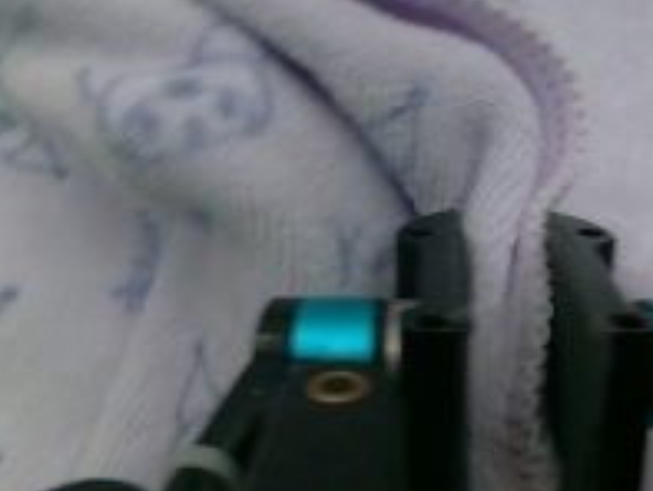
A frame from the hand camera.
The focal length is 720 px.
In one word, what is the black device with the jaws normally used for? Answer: Gripping
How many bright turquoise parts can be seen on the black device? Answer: There is one bright turquoise part.
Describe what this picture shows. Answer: A black robotic gripper is pinching the edge of a pale cloth that has blue line drawings on it and a purple stitched border.
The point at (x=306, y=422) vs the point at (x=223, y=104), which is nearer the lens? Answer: The point at (x=306, y=422)
